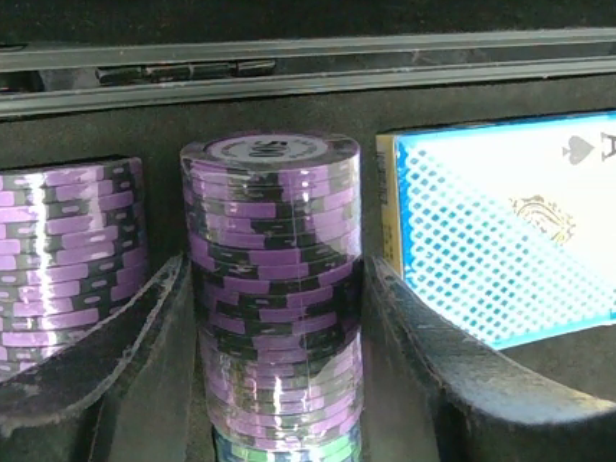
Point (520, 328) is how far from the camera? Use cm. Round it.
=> 18 cm
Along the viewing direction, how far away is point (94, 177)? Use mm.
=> 130 mm
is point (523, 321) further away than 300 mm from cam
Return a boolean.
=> False
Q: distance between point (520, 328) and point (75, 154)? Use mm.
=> 132 mm
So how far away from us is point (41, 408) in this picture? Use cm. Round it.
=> 7 cm
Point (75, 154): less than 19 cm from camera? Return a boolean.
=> True
